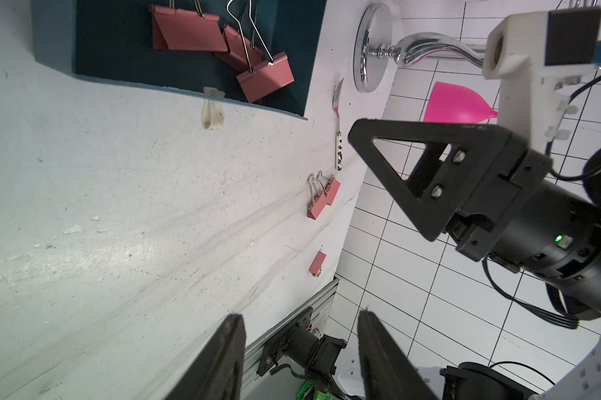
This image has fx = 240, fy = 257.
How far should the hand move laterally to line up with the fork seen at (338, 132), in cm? 8.8 centimeters right
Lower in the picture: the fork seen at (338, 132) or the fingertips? the fingertips
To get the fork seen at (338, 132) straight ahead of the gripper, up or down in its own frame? down
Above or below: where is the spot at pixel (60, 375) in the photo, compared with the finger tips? below
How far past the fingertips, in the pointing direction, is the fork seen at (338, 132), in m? 0.410 meters
